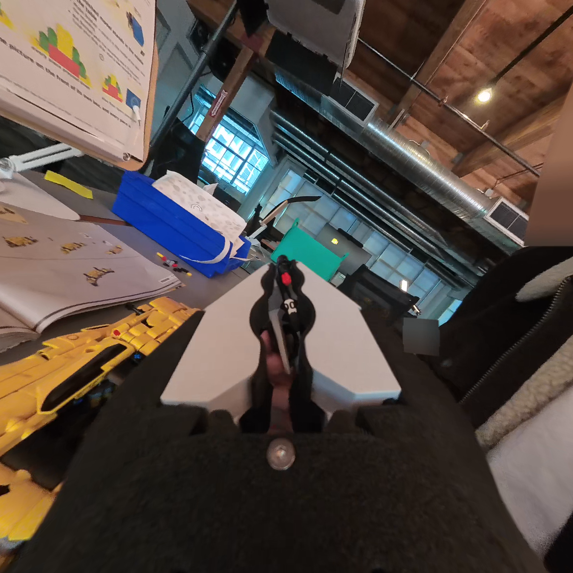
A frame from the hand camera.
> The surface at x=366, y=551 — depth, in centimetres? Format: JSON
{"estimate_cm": 3.8}
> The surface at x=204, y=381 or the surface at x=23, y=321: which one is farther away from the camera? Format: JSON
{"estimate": "surface at x=23, y=321"}
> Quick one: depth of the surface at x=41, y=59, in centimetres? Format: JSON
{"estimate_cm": 26.2}
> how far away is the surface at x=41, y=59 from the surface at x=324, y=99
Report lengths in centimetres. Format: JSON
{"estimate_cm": 375.3}
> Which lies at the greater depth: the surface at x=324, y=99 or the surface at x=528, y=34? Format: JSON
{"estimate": "surface at x=324, y=99"}
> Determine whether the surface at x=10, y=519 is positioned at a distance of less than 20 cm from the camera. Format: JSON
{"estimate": true}
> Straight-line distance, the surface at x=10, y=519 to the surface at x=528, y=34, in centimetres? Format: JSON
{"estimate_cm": 368.4}
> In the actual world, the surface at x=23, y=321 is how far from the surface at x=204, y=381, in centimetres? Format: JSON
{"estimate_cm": 22.4}
